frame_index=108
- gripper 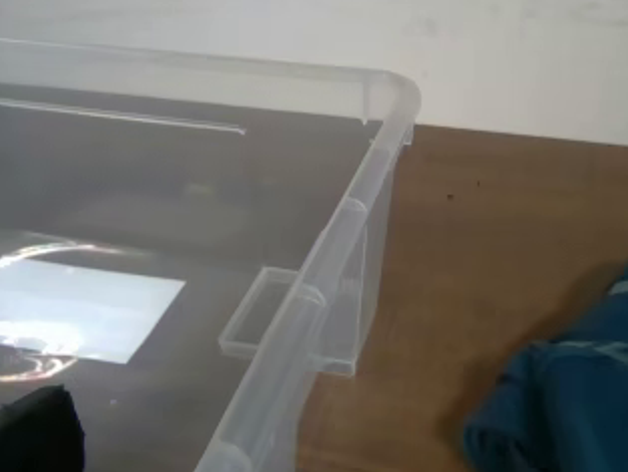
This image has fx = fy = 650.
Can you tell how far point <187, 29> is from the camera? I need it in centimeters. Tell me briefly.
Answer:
63.5 cm from the camera.
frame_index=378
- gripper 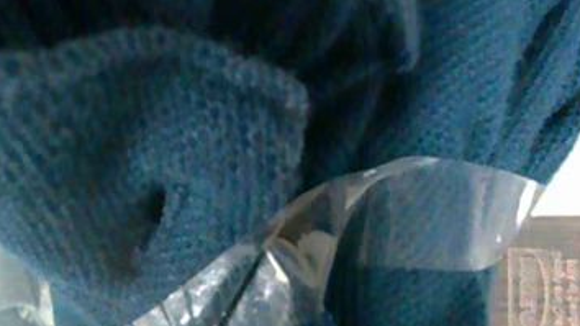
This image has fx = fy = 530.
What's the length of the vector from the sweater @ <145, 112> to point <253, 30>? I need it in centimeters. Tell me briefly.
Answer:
About 2.9 cm.
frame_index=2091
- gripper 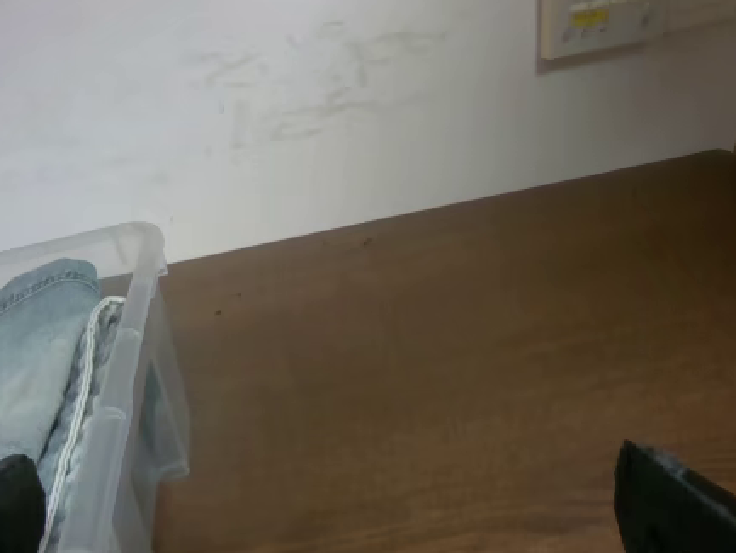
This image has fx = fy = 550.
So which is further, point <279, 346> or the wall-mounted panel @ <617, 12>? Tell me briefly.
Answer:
The wall-mounted panel @ <617, 12>.
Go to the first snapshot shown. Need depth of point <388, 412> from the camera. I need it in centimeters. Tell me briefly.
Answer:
Estimated at 32.1 cm.
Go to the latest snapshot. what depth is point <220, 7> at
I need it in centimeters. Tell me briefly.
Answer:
51.9 cm, roughly.
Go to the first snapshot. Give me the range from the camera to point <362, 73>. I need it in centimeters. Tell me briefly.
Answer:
Estimated at 34.3 cm.
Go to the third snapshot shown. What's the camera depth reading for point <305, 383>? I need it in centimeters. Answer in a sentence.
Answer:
Its depth is about 39.9 cm.
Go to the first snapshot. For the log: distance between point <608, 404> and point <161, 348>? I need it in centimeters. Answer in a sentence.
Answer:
My estimate is 22.8 cm.
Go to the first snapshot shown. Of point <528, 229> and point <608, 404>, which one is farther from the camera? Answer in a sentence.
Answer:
Point <528, 229> is further.
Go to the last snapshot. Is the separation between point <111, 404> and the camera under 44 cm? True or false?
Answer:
True
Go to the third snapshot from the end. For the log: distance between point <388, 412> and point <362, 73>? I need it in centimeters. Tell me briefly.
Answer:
Around 17.4 cm, point to point.
